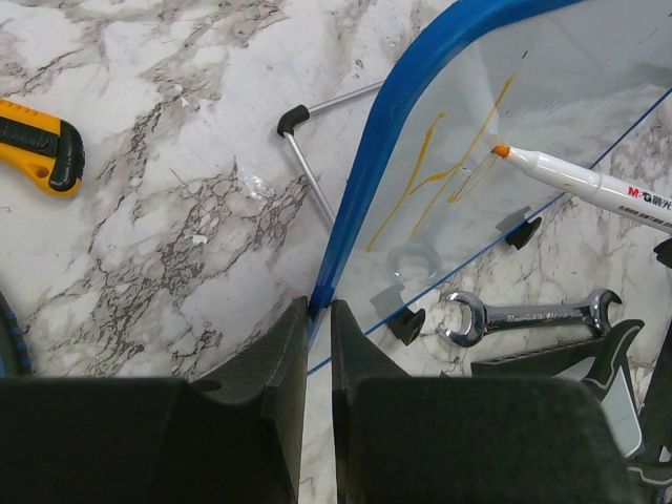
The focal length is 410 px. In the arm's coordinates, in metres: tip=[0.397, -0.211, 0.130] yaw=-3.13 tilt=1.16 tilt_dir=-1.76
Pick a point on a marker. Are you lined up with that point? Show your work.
Marker: at (605, 191)
Going straight down, the gripper lands at: (320, 309)
Offset right in the image ~ 0.066 m
Offset up in the image ~ 0.032 m
Image right, in the arm's axes = (cos(yaw), sin(yaw)) = (cos(-3.13), sin(-3.13)) = (-1.000, -0.012)
Image up, in the arm's axes = (-sin(yaw), cos(yaw)) = (0.012, -1.000)
Move = offset right * image right + offset up * image up = 0.066 * (-1.000, -0.012) + 0.032 * (0.012, -1.000) = (-0.066, -0.033) m
Target = tip + move = (0.397, -0.211) + (-0.066, -0.033) = (0.331, -0.244) m
Length of the move = sqrt((-0.066)**2 + (-0.033)**2) = 0.074 m
Lined up (within 0.02 m)? 0.074 >= 0.02, so no
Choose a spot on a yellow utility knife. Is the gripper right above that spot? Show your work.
Yellow utility knife: at (40, 144)
Going straight down, the gripper lands at: (320, 309)
Offset right in the image ~ -0.113 m
Offset up in the image ~ 0.083 m
Image right, in the arm's axes = (cos(yaw), sin(yaw)) = (cos(-3.13), sin(-3.13)) = (-1.000, -0.012)
Image up, in the arm's axes = (-sin(yaw), cos(yaw)) = (0.012, -1.000)
Move = offset right * image right + offset up * image up = -0.113 * (-1.000, -0.012) + 0.083 * (0.012, -1.000) = (0.114, -0.082) m
Target = tip + move = (0.397, -0.211) + (0.114, -0.082) = (0.511, -0.293) m
Length of the move = sqrt(0.114**2 + (-0.082)**2) = 0.140 m
Lined up (within 0.02 m)? 0.140 >= 0.02, so no
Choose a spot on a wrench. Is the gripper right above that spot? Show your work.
Wrench: at (481, 319)
Going straight down, the gripper lands at: (320, 309)
Offset right in the image ~ 0.174 m
Offset up in the image ~ 0.012 m (measured in the arm's xy plane; from this camera angle, the point appears below the landing spot)
Image right, in the arm's axes = (cos(yaw), sin(yaw)) = (cos(-3.13), sin(-3.13)) = (-1.000, -0.012)
Image up, in the arm's axes = (-sin(yaw), cos(yaw)) = (0.012, -1.000)
Move = offset right * image right + offset up * image up = 0.174 * (-1.000, -0.012) + 0.012 * (0.012, -1.000) = (-0.174, -0.014) m
Target = tip + move = (0.397, -0.211) + (-0.174, -0.014) = (0.223, -0.225) m
Length of the move = sqrt((-0.174)**2 + (-0.014)**2) = 0.175 m
Lined up (within 0.02 m)? 0.175 >= 0.02, so no
